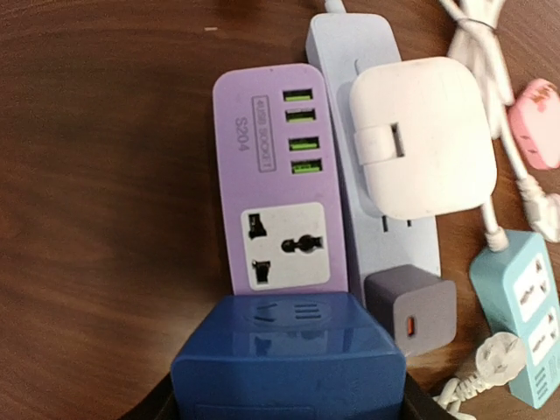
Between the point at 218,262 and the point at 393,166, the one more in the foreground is the point at 393,166.
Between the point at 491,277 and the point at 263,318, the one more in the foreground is the point at 263,318.
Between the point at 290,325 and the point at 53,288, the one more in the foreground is the point at 290,325.
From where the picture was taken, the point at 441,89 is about 96 mm away.
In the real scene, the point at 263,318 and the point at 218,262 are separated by 65 mm, point to point.
